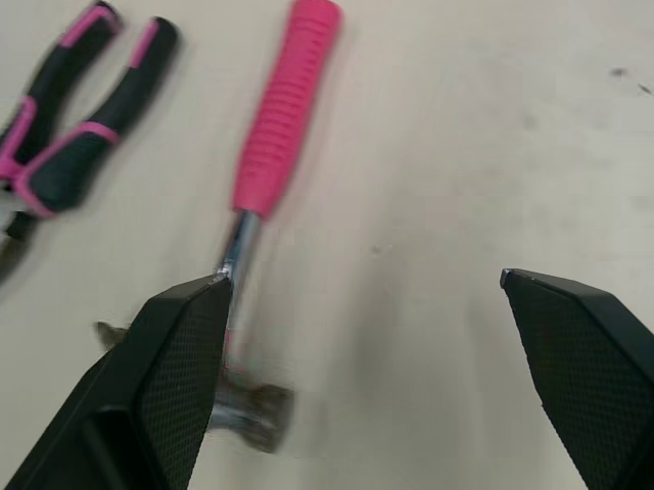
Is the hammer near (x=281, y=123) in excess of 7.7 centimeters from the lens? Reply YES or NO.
YES
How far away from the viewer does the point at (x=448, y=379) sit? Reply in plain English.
Approximately 12.6 centimeters.
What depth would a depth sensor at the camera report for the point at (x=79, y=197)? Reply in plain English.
Its depth is about 17.0 centimeters.
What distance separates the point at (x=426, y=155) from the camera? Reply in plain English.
The point at (x=426, y=155) sits about 15.4 centimeters away.
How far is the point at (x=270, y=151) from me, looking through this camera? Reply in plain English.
It's about 14.9 centimeters away.
